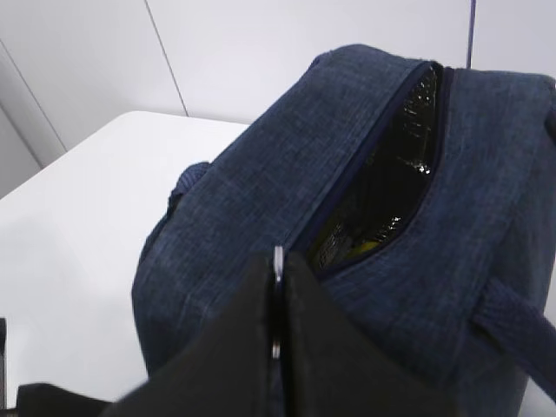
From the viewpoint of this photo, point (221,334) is 3 in away.
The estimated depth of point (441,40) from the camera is 16 in.
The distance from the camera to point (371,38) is 18 in.
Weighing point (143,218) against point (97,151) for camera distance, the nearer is point (143,218).
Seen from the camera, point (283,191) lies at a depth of 6 in.
